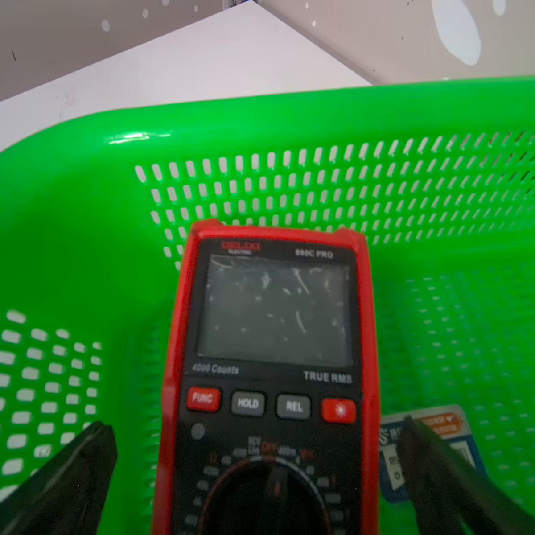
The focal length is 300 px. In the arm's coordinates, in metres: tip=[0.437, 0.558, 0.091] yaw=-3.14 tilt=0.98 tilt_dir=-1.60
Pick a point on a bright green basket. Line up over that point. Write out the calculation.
Bright green basket: pixel (57, 186)
Where the gripper would land: (254, 436)
Offset right in the image ≈ -0.081 m
Offset up in the image ≈ 0.080 m
Image right, in the arm's axes = (cos(yaw), sin(yaw)) = (cos(-3.14), sin(-3.14)) = (-1.000, -0.002)
Image up, in the arm's axes = (-sin(yaw), cos(yaw)) = (0.002, -1.000)
Move = offset right × image right + offset up × image up = -0.081 × (-1.000, -0.002) + 0.080 × (0.002, -1.000) = (0.081, -0.080) m
Goal = tip + move = (0.437, 0.558) + (0.081, -0.080) = (0.518, 0.478) m
Length of the move = √(0.081² + (-0.080)²) = 0.114 m
Lined up before the move (within 0.02 m)? 0.114 ≥ 0.02, so no
